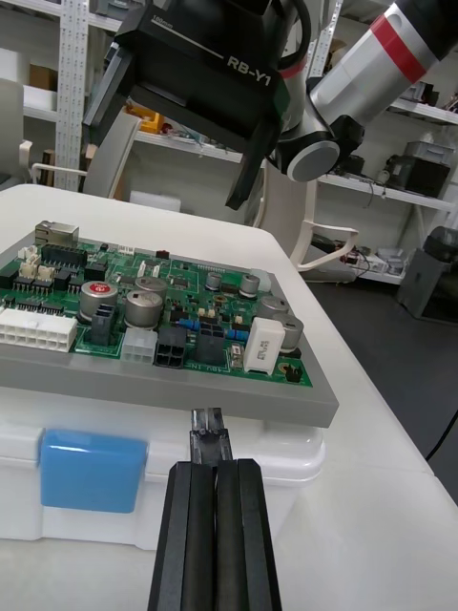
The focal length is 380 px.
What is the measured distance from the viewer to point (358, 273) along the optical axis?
3.473m

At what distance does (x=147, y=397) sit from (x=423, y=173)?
3.282m

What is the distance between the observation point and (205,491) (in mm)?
92

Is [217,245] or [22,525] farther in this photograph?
[217,245]

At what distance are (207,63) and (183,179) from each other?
113.35 inches

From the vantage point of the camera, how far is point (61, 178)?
245.2cm

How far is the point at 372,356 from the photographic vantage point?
233.7cm

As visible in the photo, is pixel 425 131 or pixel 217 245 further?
pixel 425 131

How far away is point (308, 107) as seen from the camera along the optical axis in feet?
1.521

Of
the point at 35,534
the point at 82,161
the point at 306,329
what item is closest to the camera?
the point at 35,534

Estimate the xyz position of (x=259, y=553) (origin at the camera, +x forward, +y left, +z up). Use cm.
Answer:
(7.7, -0.7, -5.2)

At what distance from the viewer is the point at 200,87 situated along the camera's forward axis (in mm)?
248

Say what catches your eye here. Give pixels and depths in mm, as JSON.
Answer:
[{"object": "plug", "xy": [208, 422], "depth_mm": 125}]

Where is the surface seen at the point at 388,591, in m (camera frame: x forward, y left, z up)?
(0.256, -0.113, -0.199)

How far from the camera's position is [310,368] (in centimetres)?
19.5

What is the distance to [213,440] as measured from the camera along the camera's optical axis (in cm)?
11.7

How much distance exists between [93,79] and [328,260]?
7.060 feet

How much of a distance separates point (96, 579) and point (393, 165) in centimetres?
332.9
